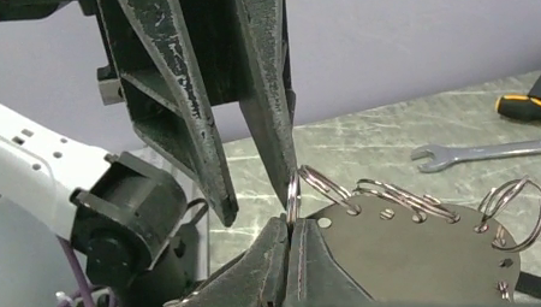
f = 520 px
the camera and the surface at (36, 279) more than 32 cm apart?
1) Yes
2) No
Answer:
1)
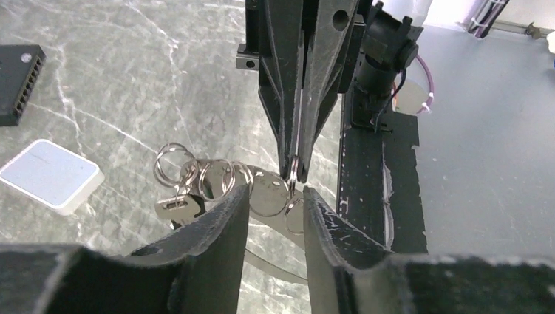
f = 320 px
the camera and the surface at (428, 122) more than 100 cm apart?
1) No
2) Yes
Answer:
1)
